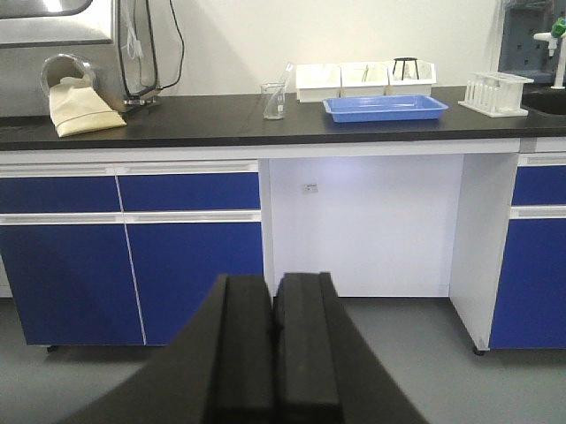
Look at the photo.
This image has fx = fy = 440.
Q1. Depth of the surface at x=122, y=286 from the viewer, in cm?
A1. It's about 131.0cm away.

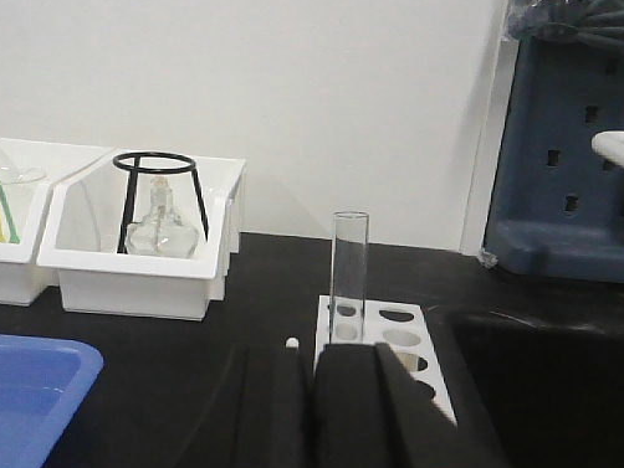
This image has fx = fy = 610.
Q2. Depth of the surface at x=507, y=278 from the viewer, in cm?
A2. It's about 73.5cm away.

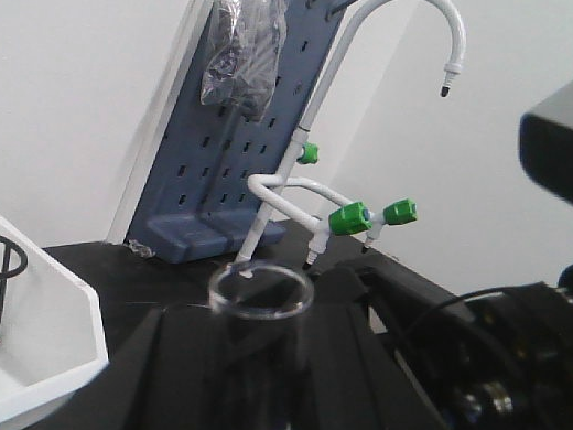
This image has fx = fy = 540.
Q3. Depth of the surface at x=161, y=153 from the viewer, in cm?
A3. It's about 83.0cm away.

